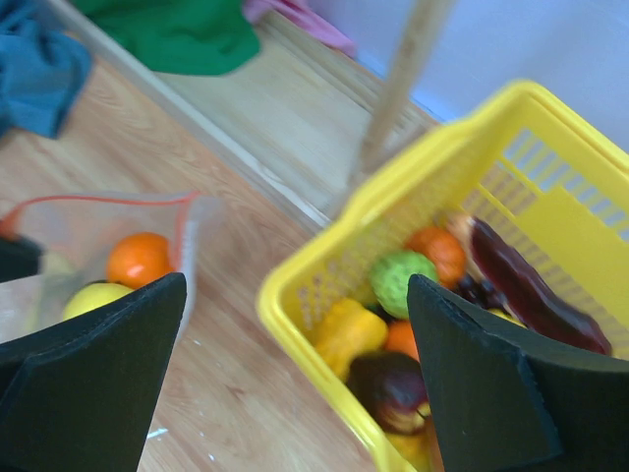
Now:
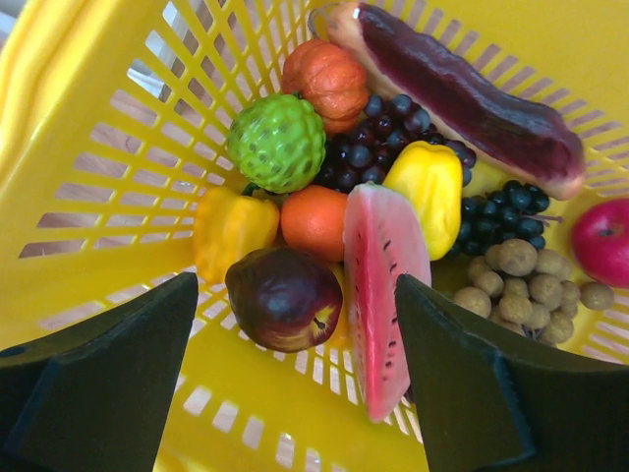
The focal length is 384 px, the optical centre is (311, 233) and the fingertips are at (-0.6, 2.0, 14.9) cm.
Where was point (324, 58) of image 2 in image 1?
[443, 239]
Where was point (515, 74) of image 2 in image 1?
[569, 288]
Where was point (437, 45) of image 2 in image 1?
[519, 256]
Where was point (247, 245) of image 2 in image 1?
[364, 345]
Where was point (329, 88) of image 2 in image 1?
[443, 259]
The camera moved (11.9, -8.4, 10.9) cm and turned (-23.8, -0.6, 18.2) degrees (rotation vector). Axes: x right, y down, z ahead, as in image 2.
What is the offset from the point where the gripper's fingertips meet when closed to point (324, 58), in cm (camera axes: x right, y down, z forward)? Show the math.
Same point in image 1: (443, 239)
Lens distortion: small
Corrected for the turn = (443, 239) rotated by (23.8, 0.6, -18.2) degrees = (430, 24)
Parallax in x = 430 - 324 = 106 px
Pixels from centre = 430 - 311 = 119 px
Depth = (focal length * move right - pixels from centre * move ahead) / parallax = (384 * 11.9 - 119 * 10.9) / 106 = (4569.6 - 1297.1) / 106 = 3272.5 / 106 = 30.9 cm
Right of the camera = (x - centre x) * depth / focal length = (324 - 311) * 30.9 / 384 = 1.0 cm
Down from the camera = (y - centre y) * depth / focal length = (58 - 233) * 30.9 / 384 = -14.1 cm
Offset = (right, down, depth) - fingertips = (1.0, -14.1, 30.9) - (-0.6, 2.0, 14.9) = (1.6, -16.1, 16.0) cm
Is that point where the fingertips would close? no
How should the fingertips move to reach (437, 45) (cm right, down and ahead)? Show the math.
Same point in image 1: (519, 256)
Lens distortion: small
Corrected for the turn = (519, 256) rotated by (23.8, 0.6, -18.2) degrees = (516, 15)
Parallax in x = 516 - 437 = 79 px
Pixels from centre = 516 - 311 = 205 px
Depth = (focal length * move right - pixels from centre * move ahead) / parallax = (384 * 11.9 - 205 * 10.9) / 79 = (4569.6 - 2234.5) / 79 = 2335.1 / 79 = 29.6 cm
Right of the camera: about 9.9 cm
Down from the camera: about -14.6 cm
Offset = (right, down, depth) - fingertips = (9.9, -14.6, 29.6) - (-0.6, 2.0, 14.9) = (10.5, -16.6, 14.7) cm
Is that point where the fingertips would close? no
